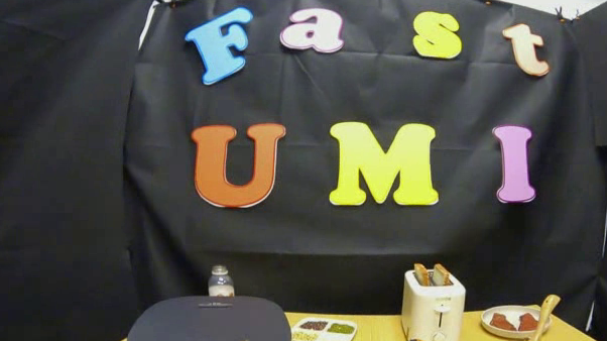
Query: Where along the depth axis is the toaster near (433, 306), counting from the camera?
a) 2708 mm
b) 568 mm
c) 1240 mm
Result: b
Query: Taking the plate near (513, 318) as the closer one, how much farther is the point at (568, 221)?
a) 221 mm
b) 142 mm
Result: a
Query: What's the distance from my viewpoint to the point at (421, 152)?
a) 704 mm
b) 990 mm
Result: b
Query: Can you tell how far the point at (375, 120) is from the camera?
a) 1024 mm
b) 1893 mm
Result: a
